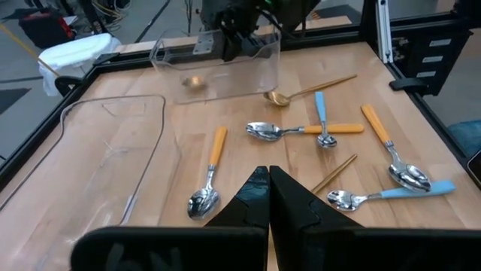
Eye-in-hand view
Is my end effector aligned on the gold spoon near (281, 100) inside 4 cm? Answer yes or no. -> No
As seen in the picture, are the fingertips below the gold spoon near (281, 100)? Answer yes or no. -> Yes.
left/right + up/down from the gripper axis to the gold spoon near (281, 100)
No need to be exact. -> You'd move 6 cm to the right and 4 cm down.
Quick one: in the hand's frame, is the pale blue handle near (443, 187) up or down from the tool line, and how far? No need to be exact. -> Move the gripper 11 cm down.
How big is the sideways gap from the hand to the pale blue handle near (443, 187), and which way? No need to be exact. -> 24 cm to the right, more or less.
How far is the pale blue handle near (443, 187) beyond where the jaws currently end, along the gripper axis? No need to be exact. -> 17 cm ahead.
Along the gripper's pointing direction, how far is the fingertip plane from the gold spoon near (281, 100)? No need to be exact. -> 37 cm more.
